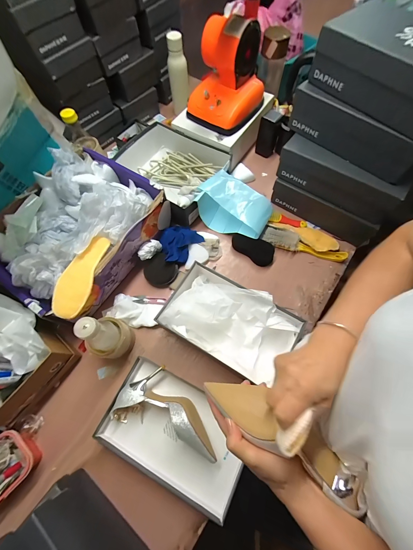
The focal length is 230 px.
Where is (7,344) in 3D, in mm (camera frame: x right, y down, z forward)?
(-385, 134, 444)

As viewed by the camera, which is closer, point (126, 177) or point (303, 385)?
point (303, 385)

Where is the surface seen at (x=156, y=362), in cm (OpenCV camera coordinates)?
(-12.2, 21.3, 56.0)

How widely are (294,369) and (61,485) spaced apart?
47.4cm

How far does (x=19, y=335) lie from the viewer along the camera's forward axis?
0.452 metres

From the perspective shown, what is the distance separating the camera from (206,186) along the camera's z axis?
0.645 m

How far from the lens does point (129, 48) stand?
2.327 ft

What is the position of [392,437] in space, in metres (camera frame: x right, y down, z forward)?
(0.157, 0.137, 0.195)

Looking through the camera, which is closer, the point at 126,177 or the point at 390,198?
the point at 390,198

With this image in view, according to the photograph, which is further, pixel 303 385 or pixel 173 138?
pixel 173 138

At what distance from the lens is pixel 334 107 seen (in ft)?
1.622

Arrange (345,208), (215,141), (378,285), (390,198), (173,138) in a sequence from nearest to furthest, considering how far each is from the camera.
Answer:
(378,285)
(390,198)
(345,208)
(215,141)
(173,138)

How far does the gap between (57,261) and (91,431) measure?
403mm

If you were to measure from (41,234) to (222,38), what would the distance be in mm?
684

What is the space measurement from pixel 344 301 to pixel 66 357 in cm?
58.5

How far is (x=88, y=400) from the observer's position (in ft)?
1.844

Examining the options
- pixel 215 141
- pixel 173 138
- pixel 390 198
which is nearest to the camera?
pixel 390 198

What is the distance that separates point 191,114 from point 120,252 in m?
0.499

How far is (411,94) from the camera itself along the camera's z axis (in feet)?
1.329

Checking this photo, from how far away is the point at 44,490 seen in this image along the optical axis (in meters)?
0.462

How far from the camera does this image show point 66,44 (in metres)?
0.602

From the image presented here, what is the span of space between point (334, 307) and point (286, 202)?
1.489ft

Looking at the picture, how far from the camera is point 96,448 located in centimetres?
51.0
